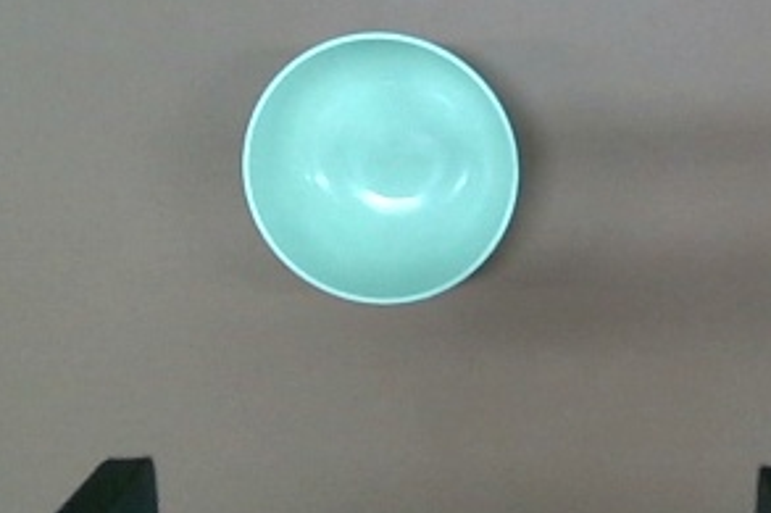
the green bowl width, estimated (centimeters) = 13.7
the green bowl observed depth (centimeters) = 54.4
